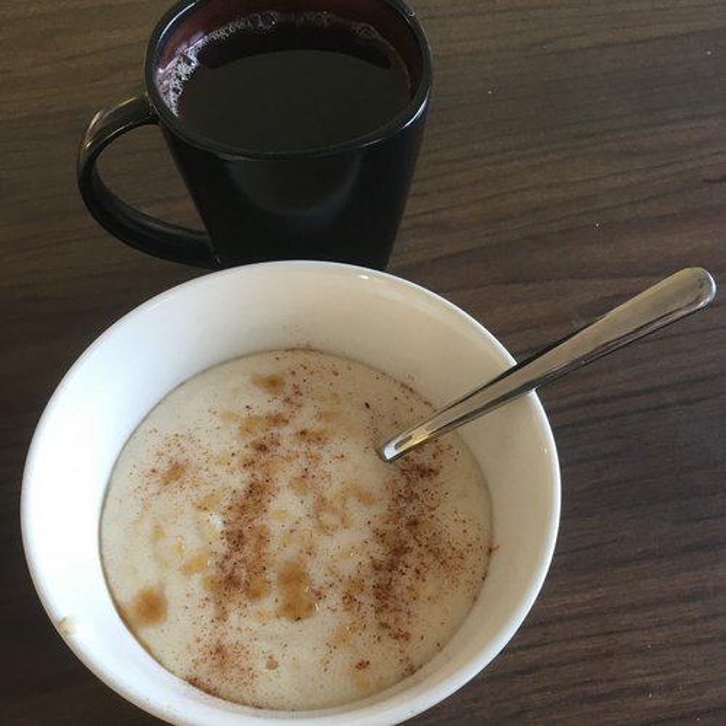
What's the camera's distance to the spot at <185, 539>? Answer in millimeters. Approx. 429mm.
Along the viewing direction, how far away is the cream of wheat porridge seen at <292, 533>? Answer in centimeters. Approx. 43.2cm.
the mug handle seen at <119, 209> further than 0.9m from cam No.
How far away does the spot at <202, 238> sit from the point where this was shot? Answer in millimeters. Approx. 471mm.
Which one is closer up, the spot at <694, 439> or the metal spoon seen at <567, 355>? The metal spoon seen at <567, 355>.
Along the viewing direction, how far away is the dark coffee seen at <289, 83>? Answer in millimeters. Approx. 455mm.
